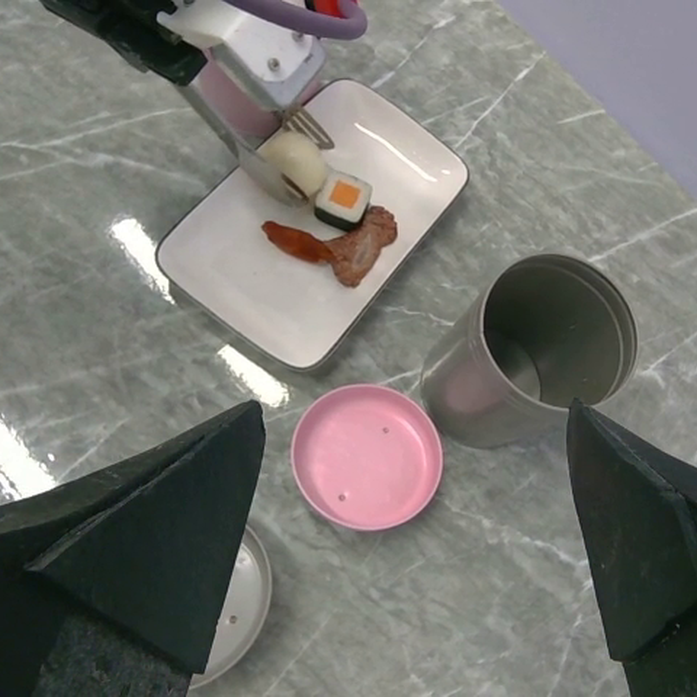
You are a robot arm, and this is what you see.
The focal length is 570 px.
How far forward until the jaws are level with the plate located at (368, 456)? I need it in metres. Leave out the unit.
0.135
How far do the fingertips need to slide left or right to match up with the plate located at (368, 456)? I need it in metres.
left by 0.045
